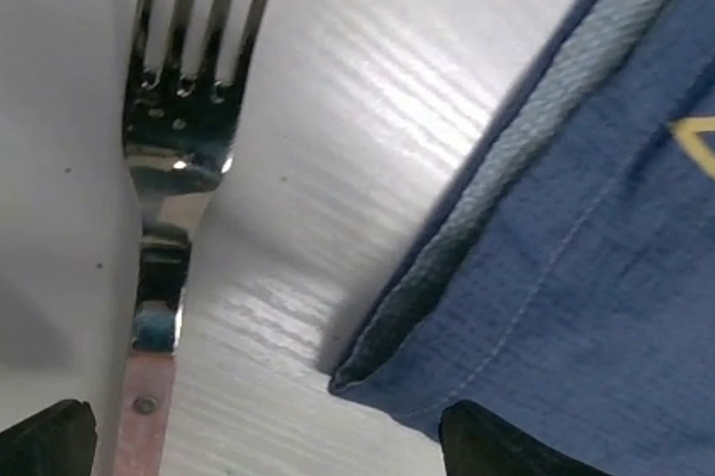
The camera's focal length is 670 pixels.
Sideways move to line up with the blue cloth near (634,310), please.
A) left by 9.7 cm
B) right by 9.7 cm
B
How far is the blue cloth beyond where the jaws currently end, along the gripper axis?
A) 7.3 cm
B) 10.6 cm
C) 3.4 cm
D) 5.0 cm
C
